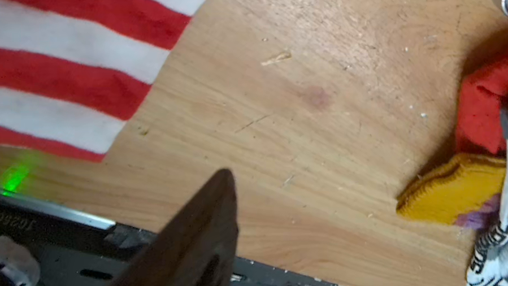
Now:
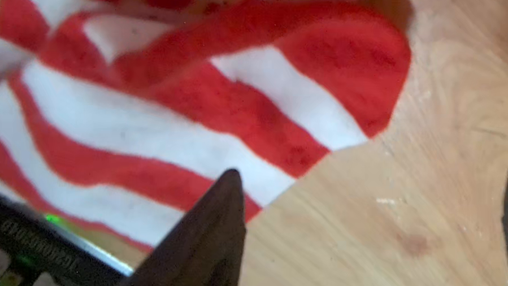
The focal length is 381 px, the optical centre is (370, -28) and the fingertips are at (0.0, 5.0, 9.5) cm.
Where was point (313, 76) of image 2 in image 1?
out of view
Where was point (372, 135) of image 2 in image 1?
out of view
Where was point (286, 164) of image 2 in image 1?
[154, 38]
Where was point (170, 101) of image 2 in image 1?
out of view
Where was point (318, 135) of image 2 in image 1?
[170, 4]
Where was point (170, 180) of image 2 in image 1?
[50, 75]
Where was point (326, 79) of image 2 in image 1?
out of view
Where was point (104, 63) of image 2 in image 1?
out of view
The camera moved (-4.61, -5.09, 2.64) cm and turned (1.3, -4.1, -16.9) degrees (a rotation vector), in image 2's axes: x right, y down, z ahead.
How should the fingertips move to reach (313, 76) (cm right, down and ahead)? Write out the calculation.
In image 1: out of view, so can't triangulate
Depth by eye: about 10.1 cm
Right of the camera: about -1.5 cm
Down from the camera: about 2.6 cm
From the fingertips = (right, down, depth) - fingertips = (-1.5, 2.6, 10.1) - (0.0, 5.0, 9.5) = (-1.5, -2.4, 0.6) cm
Between the fingers? no
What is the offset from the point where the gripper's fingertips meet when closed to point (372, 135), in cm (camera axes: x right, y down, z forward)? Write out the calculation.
In image 1: out of view, so can't triangulate
Depth by eye: about 11.2 cm
Right of the camera: about 0.0 cm
Down from the camera: about 4.5 cm
From the fingertips = (right, down, depth) - fingertips = (0.0, 4.5, 11.2) - (0.0, 5.0, 9.5) = (0.0, -0.5, 1.7) cm
Between the fingers? no
